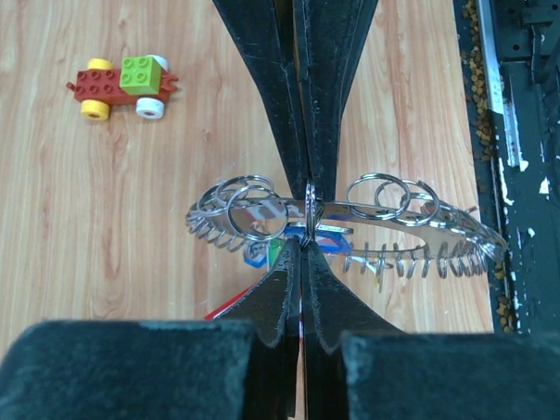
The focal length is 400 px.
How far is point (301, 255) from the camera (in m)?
0.127
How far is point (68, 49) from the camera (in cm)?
46.6
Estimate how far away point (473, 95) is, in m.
0.406
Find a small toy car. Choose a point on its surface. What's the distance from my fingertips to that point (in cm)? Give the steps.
Where the fingertips would meet: at (301, 248), depth ≈ 14.9 cm
Small toy car: at (135, 85), depth ≈ 39.0 cm
Ahead = object depth - fingertip depth = 39.0 - 14.9 = 24.1 cm
Right of the fingertips ≈ -16.5 cm
Down from the fingertips ≈ -13.1 cm
Distance = sqrt(ahead^2 + right^2 + down^2) = sqrt(24.1^2 + (-16.5)^2 + (-13.1)^2) = 32.0 cm
